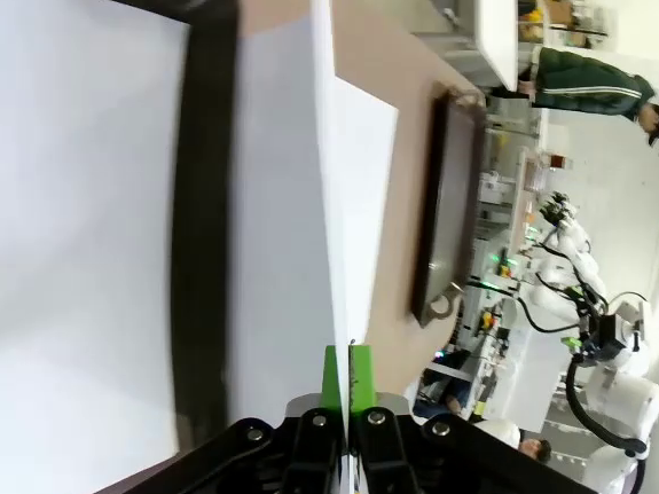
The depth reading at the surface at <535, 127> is 3.70 metres.
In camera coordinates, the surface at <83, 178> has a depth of 0.18 metres.
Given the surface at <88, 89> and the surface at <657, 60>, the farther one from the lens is the surface at <657, 60>.
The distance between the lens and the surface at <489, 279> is 2.26 metres.
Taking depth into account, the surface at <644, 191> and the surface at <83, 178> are 5.23 metres apart.
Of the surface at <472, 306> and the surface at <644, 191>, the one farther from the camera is the surface at <644, 191>.
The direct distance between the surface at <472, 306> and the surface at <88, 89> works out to 2.31 metres.
